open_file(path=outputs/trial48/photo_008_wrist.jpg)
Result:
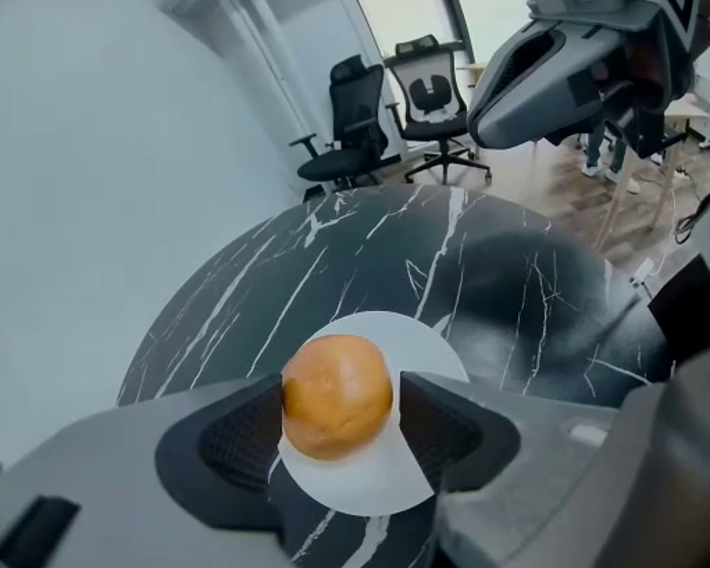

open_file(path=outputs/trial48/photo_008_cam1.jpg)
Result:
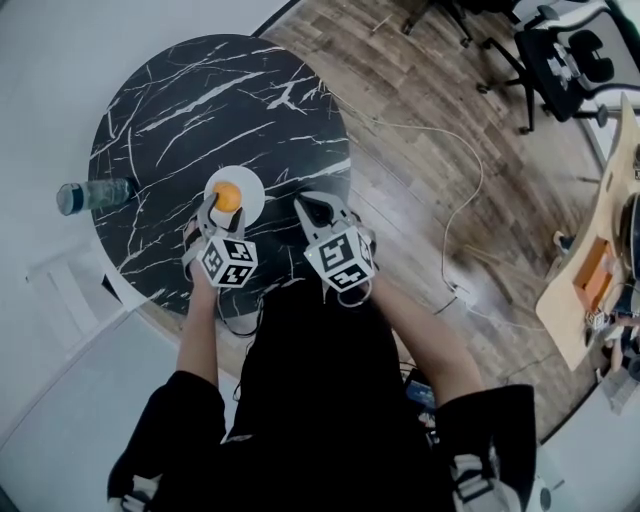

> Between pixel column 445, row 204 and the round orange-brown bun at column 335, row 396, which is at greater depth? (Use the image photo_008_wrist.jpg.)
Pixel column 445, row 204.
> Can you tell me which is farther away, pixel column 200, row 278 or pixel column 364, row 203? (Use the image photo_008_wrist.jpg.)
Pixel column 200, row 278.
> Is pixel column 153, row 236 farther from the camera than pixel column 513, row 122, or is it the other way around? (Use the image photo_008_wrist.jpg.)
Pixel column 153, row 236.
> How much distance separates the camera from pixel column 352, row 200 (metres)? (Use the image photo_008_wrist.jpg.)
0.344 meters.
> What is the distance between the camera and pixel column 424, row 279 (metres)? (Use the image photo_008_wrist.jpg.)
0.205 meters.
